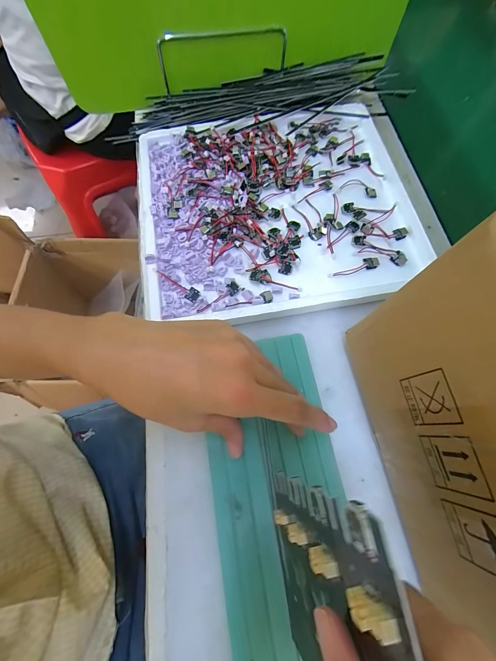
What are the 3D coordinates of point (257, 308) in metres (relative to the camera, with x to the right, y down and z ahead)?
(0.009, -0.020, 0.254)

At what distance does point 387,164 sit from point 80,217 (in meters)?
0.937

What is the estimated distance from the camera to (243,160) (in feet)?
1.031

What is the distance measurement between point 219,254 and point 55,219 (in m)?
1.427

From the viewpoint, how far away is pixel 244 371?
0.168 metres

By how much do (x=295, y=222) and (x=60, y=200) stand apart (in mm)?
871

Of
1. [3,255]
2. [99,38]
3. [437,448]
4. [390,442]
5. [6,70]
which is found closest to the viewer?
[437,448]

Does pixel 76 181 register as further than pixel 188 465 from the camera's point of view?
Yes

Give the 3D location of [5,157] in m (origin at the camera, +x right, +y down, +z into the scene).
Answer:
(-1.198, -0.854, 1.406)

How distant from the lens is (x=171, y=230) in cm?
28.7

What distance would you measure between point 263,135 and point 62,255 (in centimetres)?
78.6

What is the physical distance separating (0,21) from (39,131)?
8.84 inches

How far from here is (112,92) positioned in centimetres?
36.4

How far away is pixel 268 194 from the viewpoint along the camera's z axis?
306mm

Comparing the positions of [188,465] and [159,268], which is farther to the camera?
[159,268]

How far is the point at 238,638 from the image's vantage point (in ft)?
0.617

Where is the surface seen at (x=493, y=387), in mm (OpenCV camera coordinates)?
(104, 24, 120)

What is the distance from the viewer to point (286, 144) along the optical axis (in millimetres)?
323

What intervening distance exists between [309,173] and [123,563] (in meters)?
0.483

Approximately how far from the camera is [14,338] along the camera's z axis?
211mm

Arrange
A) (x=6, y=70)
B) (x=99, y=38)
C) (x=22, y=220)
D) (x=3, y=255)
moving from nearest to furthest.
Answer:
(x=99, y=38), (x=6, y=70), (x=3, y=255), (x=22, y=220)

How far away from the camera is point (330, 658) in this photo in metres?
0.095

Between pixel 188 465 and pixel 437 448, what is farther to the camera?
pixel 188 465
